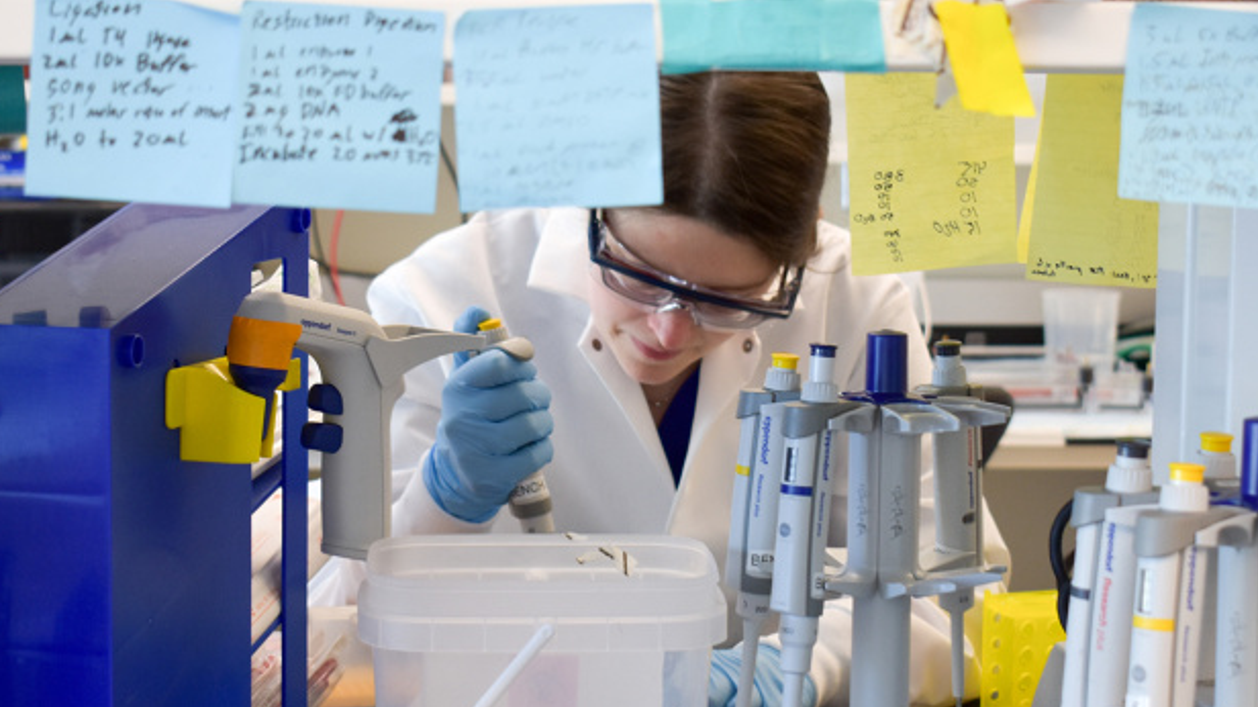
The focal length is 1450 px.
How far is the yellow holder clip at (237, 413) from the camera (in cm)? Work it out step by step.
Opposite edges: (165, 383), (300, 383)
Real size ≈ 9.3 cm
Apparent size = 300 − 165 = 135 px
Depth = focal length × real size / apparent size = 1450 × 9.3 / 135 = 99.9 cm
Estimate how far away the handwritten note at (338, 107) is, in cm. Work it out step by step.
Opposite edges: (338, 5), (338, 208)
Real size ≈ 11.0 cm
Apparent size = 208 − 5 = 203 px
Depth = focal length × real size / apparent size = 1450 × 11.0 / 203 = 78.6 cm
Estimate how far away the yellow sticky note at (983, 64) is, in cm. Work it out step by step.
Opposite edges: (966, 1), (999, 116)
Real size ≈ 6.6 cm
Apparent size = √((999 − 966)² + (116 − 1)²) = 120 px
Depth = focal length × real size / apparent size = 1450 × 6.6 / 120 = 79.8 cm
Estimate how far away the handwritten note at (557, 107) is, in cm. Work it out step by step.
Opposite edges: (454, 107), (658, 107)
Real size ≈ 11.1 cm
Apparent size = 658 − 454 = 204 px
Depth = focal length × real size / apparent size = 1450 × 11.1 / 204 = 78.9 cm
